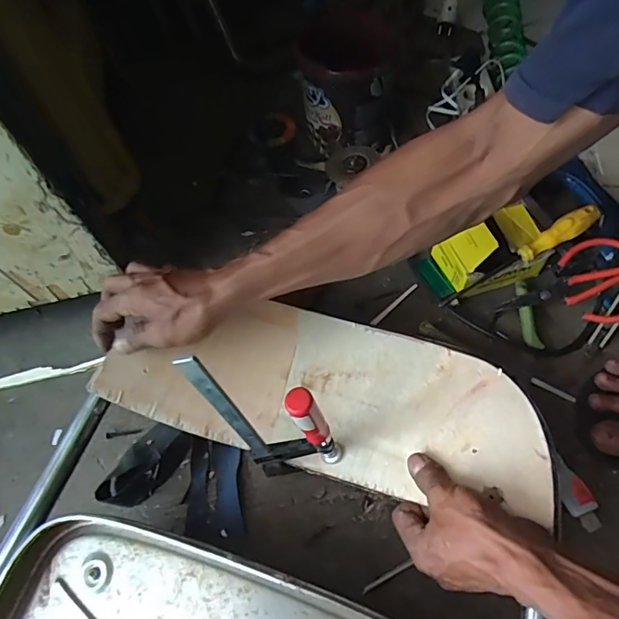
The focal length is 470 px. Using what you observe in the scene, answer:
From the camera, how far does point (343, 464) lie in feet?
1.509

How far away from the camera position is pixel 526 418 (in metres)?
0.402

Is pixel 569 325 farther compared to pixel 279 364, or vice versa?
pixel 569 325

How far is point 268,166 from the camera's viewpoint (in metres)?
0.723

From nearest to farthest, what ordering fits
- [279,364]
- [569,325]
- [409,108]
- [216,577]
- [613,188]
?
[216,577]
[279,364]
[569,325]
[613,188]
[409,108]

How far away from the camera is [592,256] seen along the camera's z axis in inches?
22.37

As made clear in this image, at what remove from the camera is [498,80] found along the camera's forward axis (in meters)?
0.748

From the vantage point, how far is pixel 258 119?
77.7 centimetres

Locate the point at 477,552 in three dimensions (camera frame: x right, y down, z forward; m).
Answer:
(0.114, 0.165, 0.321)

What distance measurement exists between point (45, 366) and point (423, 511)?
457 mm

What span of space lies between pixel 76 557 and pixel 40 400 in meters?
0.222

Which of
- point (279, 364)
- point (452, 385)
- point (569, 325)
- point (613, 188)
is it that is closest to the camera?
point (452, 385)

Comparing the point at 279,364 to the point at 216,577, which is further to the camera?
the point at 279,364

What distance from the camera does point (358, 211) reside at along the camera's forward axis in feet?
1.260

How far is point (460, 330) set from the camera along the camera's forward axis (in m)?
0.567

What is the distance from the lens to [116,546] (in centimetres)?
39.7

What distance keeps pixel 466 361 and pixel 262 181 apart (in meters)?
0.419

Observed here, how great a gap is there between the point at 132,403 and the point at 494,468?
1.090 ft

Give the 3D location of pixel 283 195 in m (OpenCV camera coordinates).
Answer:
(-0.037, -0.170, 0.698)

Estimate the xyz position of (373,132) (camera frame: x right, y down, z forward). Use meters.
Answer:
(0.096, -0.265, 0.699)

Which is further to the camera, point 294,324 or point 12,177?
point 294,324

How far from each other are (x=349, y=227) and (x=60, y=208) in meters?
0.272

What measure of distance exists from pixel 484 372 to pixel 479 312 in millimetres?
163
